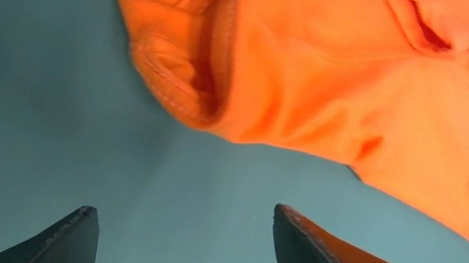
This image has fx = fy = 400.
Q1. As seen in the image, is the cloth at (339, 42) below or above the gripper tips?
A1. above

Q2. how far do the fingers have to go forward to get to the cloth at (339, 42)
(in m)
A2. 0.107

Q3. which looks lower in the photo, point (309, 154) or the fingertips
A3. the fingertips

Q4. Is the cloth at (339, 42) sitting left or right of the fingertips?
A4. right

